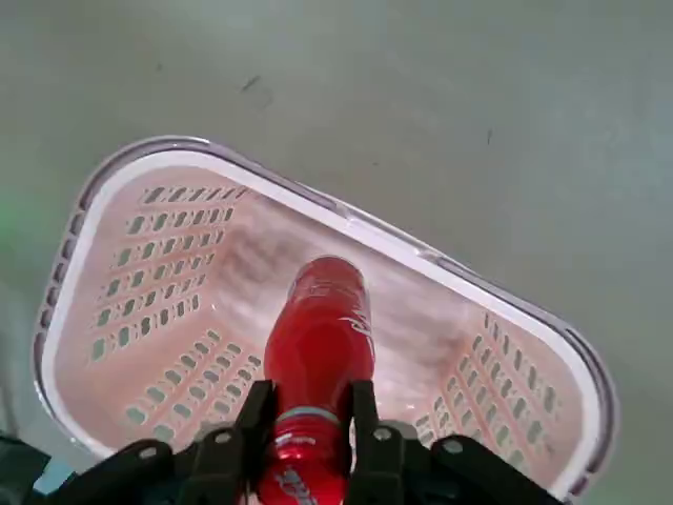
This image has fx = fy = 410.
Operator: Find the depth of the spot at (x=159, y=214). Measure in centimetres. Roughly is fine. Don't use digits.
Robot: twenty-five centimetres
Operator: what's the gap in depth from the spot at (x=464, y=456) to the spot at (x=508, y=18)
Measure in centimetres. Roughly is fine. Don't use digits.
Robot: twenty-one centimetres
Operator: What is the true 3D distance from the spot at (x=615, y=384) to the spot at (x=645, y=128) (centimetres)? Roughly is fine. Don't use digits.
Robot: twenty-two centimetres
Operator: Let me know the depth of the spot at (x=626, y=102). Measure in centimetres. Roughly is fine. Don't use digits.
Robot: thirty-one centimetres
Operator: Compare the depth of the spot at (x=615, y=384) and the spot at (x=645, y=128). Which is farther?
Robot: the spot at (x=615, y=384)
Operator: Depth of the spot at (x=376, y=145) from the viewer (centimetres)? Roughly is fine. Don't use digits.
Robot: thirty-four centimetres
